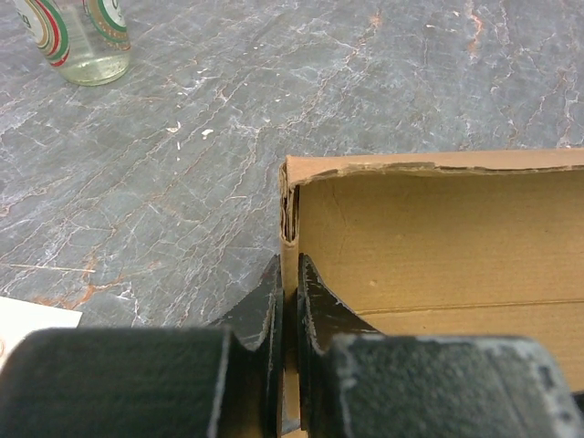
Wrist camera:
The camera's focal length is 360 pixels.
How far in front of the end effector tip, along its axis, is the box at pixel (459, 242)?
0.9 inches
Sideways, where's the small white card at pixel (23, 318) compared to the fingertips?
Left: 5.3 inches
For the box at pixel (459, 242), what's the left/right correction for the gripper?
Right: 3.2 inches
